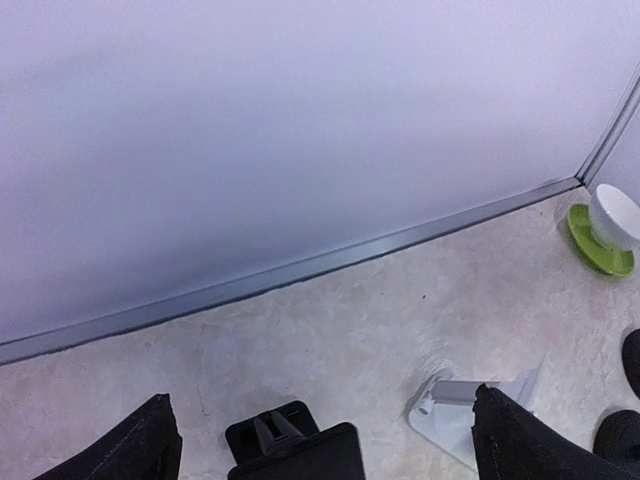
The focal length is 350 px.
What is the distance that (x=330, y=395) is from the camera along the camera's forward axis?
278 millimetres

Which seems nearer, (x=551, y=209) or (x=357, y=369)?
(x=357, y=369)

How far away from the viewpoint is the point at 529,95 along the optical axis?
342mm

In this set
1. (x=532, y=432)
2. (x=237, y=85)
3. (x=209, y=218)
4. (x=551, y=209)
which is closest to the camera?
(x=532, y=432)

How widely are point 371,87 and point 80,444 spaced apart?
0.379 metres

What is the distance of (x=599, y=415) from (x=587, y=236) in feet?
0.941

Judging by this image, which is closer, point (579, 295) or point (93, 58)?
point (93, 58)

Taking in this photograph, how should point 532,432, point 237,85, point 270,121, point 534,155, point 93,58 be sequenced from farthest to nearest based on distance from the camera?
point 534,155, point 270,121, point 237,85, point 93,58, point 532,432

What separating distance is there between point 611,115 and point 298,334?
0.676 metres

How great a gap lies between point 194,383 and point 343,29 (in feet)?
0.969

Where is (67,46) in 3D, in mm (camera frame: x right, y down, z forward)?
(-139, -107, 138)

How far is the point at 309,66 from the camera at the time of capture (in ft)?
0.725

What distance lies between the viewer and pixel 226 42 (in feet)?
0.605

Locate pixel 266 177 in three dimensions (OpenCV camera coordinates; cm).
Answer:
(-4.4, -5.1, 28.3)

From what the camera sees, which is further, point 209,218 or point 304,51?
point 209,218

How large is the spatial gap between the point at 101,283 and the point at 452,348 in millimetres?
338

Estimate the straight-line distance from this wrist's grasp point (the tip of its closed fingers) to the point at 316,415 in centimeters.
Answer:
19.4

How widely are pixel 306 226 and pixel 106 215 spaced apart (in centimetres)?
18.9

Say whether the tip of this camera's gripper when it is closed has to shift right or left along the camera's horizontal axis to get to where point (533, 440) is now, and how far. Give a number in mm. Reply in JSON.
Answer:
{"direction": "right", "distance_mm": 47}

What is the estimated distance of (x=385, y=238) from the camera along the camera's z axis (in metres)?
0.421

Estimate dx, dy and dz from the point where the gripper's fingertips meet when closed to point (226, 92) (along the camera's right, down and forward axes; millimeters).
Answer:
(-63, -147, 116)

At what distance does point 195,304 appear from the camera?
33.4cm

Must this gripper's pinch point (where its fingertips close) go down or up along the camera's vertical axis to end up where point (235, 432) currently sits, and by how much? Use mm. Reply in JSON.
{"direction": "down", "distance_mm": 98}

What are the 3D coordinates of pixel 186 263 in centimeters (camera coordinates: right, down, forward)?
(-12.5, 2.1, 31.4)

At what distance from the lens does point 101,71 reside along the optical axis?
16.0 cm

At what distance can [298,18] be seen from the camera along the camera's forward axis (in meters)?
0.191

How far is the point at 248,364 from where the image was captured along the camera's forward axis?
288mm
